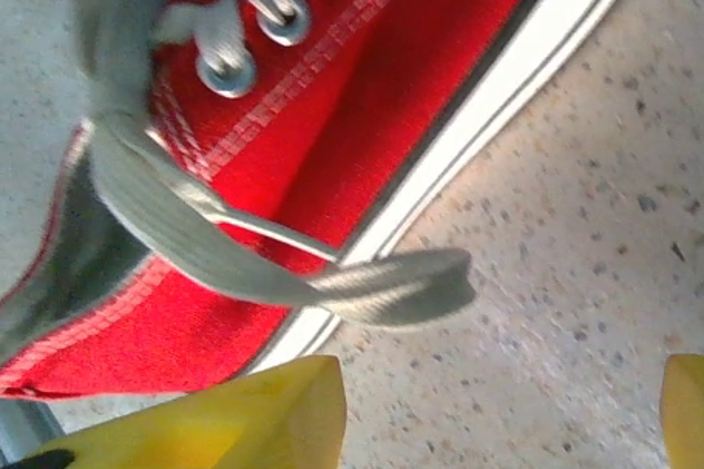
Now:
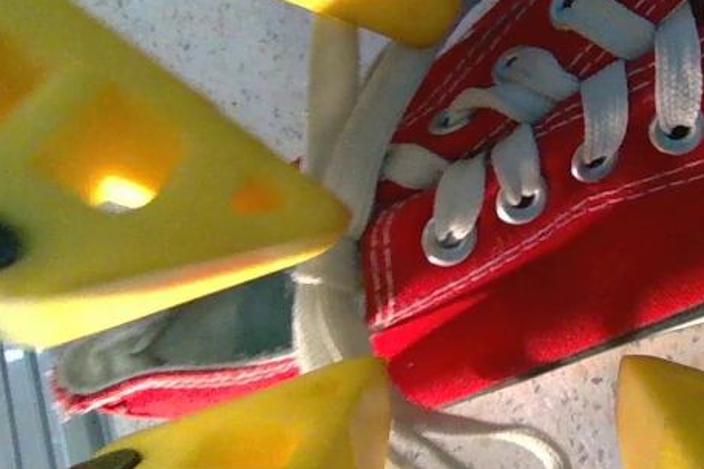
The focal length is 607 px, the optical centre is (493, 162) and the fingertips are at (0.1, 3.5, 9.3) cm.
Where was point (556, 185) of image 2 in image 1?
out of view
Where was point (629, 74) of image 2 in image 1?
out of view
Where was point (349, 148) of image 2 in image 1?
[116, 27]
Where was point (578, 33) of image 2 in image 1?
out of view
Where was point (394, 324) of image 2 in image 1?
[216, 176]
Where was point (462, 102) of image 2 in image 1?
out of view
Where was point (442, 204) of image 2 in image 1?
[204, 41]
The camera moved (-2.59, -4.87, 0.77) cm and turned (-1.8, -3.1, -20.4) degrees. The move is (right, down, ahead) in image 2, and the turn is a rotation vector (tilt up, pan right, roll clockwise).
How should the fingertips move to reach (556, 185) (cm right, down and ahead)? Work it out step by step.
In image 1: out of view, so can't triangulate
Depth by eye ≈ 10.9 cm
Right of the camera = (x − centre x) × depth ÷ focal length = (556 − 493) × 10.9 ÷ 607 = 1.1 cm
Down from the camera = (y − centre y) × depth ÷ focal length = (185 − 162) × 10.9 ÷ 607 = 0.4 cm
From the fingertips = (right, down, depth) − fingertips = (1.1, 0.4, 10.9) − (0.1, 3.5, 9.3) = (1.0, -3.1, 1.6) cm
Between the fingers? no
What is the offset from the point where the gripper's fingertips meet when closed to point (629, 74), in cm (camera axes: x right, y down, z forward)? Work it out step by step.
In image 1: out of view, so can't triangulate
Depth by eye ≈ 10.5 cm
Right of the camera = (x − centre x) × depth ÷ focal length = (629 − 493) × 10.5 ÷ 607 = 2.4 cm
Down from the camera = (y − centre y) × depth ÷ focal length = (74 − 162) × 10.5 ÷ 607 = -1.5 cm
From the fingertips = (right, down, depth) − fingertips = (2.4, -1.5, 10.5) − (0.1, 3.5, 9.3) = (2.3, -5.0, 1.2) cm
Between the fingers? no
